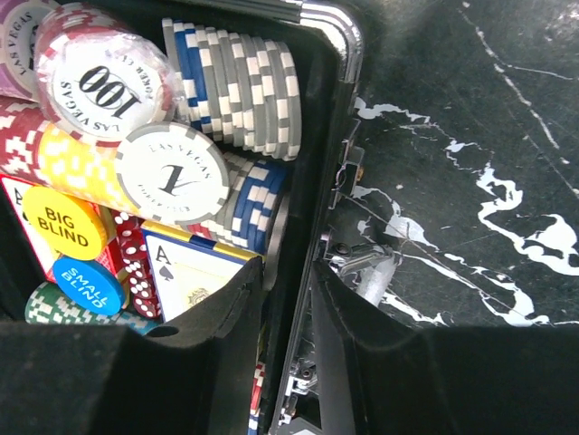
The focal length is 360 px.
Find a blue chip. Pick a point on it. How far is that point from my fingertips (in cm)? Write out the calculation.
Where the fingertips would meet: at (286, 268), depth: about 14.9 cm
Blue chip: at (87, 283), depth: about 22.3 cm
Ahead = object depth - fingertip depth = 22.3 - 14.9 = 7.4 cm
Right of the fingertips: about -12.7 cm
Down from the fingertips: about 2.0 cm
Straight-line distance = sqrt(ahead^2 + right^2 + down^2) = sqrt(7.4^2 + (-12.7)^2 + 2.0^2) = 14.8 cm
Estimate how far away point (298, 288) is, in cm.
16.3
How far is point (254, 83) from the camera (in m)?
0.108
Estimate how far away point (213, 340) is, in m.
0.067
